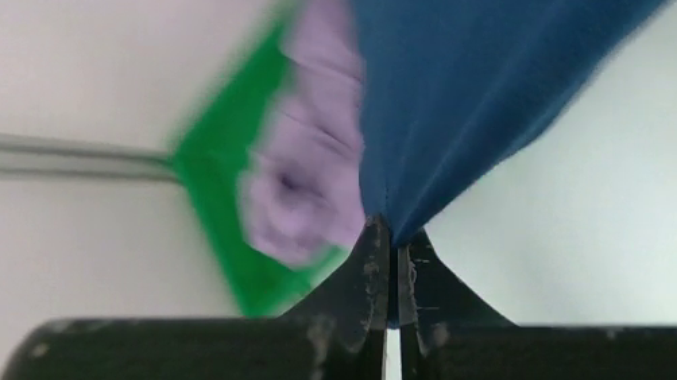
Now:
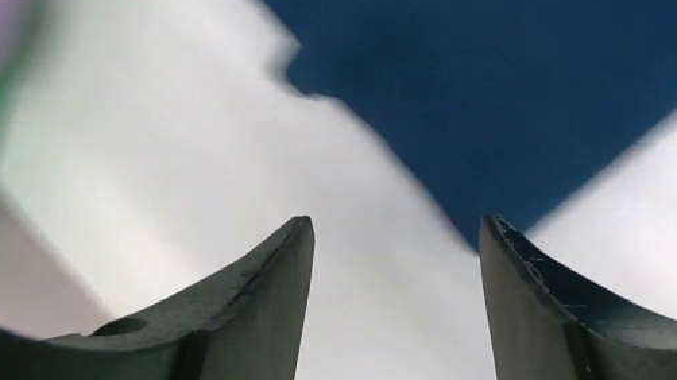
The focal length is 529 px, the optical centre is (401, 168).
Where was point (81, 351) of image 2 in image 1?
on the gripper
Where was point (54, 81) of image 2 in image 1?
hidden
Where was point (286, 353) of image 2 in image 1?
on the gripper
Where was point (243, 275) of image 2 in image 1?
on the gripper
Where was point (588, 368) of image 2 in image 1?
on the gripper
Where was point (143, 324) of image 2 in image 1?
on the gripper
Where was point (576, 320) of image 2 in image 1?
on the gripper
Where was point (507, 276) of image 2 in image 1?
on the gripper
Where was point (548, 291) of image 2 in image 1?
on the gripper
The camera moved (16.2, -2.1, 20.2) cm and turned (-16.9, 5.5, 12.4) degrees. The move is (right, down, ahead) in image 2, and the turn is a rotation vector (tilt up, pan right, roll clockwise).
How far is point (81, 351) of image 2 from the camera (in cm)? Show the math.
In image 1: it moves with the camera, so can't triangulate
Depth ≈ 4.3 cm
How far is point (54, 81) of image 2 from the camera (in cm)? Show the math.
In image 1: hidden, so can't triangulate
Depth ≈ 31.6 cm
